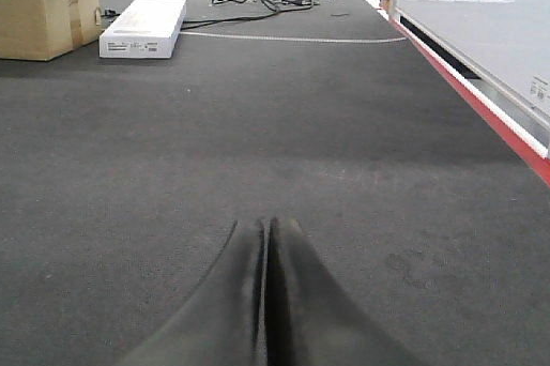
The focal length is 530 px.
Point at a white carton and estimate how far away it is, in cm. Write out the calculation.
Position in the image: (144, 32)
Edges: (108, 27), (180, 27)
Size in pixels = 180 - 108 = 72 px
Actual size ≈ 14.9 cm
Depth = focal length * actual size / size in pixels = 530 * 14.9 / 72 = 109.7 cm
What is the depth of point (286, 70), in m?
1.006
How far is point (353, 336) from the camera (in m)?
0.072
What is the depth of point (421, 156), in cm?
63.0
